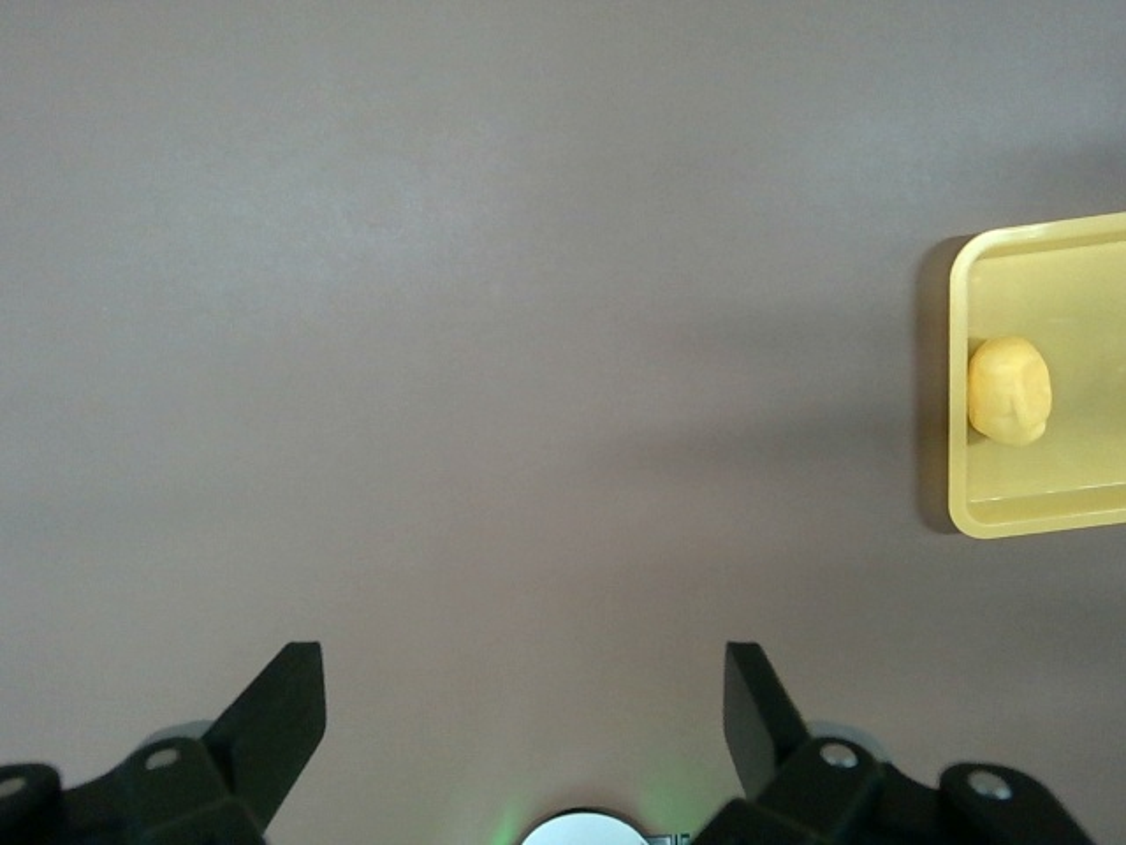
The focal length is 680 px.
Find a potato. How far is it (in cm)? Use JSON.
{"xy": [1009, 389], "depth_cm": 53.7}
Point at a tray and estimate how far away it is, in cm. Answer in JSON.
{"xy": [1038, 513], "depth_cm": 59.4}
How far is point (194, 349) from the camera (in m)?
0.574
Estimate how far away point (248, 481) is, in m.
0.601
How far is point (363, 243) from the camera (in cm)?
55.2
